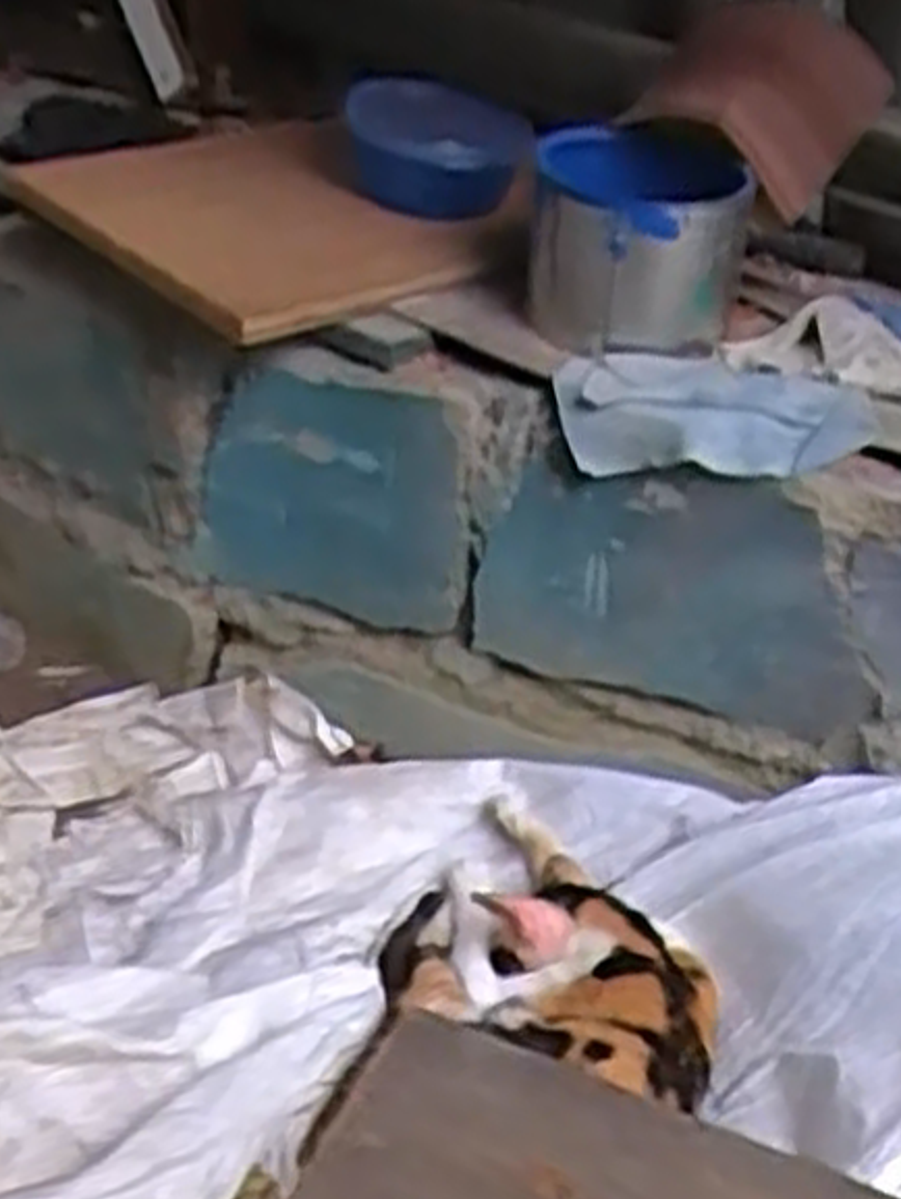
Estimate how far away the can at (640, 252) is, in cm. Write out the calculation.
Edge pixels: (640, 124), (640, 350)
Physical size ≈ 16.3 cm
Size in pixels = 350 - 124 = 226 px
Focal length ≈ 1540 px
Depth = focal length × physical size / size in pixels = 1540 × 16.3 / 226 = 111.1 cm
